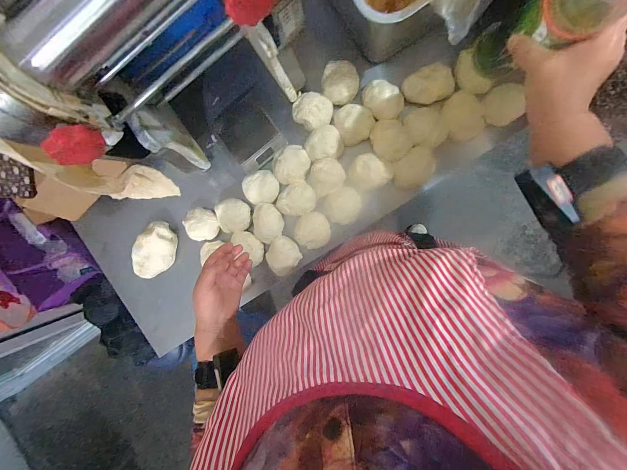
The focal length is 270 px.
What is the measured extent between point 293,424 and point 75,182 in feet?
1.221

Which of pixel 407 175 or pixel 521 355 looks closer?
pixel 521 355

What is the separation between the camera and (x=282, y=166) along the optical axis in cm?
50.1

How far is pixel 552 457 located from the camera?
0.122 meters

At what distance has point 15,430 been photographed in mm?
1472

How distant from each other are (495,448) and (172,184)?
0.500 meters

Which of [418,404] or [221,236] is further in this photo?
[221,236]

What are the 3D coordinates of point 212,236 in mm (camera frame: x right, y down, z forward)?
(-209, 3, 553)

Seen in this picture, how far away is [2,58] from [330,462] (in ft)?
1.288

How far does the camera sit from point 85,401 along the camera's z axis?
157.1 centimetres

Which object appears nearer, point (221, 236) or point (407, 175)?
point (407, 175)

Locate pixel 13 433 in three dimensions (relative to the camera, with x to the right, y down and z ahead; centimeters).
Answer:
(-165.1, 109.3, 146.2)

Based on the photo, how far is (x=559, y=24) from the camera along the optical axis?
0.829 ft

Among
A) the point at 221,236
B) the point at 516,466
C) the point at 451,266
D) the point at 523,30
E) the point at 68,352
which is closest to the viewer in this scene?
the point at 516,466

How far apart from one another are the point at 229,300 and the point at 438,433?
1.150 feet

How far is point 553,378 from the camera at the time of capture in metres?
0.140

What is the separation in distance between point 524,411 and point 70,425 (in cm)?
227.4

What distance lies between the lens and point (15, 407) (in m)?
1.440

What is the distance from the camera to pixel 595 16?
23.9 cm

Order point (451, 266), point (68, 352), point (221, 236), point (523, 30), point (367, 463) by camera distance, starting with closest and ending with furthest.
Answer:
1. point (367, 463)
2. point (451, 266)
3. point (523, 30)
4. point (221, 236)
5. point (68, 352)

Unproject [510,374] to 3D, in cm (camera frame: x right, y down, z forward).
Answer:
(11.4, 8.1, 15.3)

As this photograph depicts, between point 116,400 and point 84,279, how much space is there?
1.380 metres

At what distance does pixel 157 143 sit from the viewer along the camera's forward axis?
394 millimetres
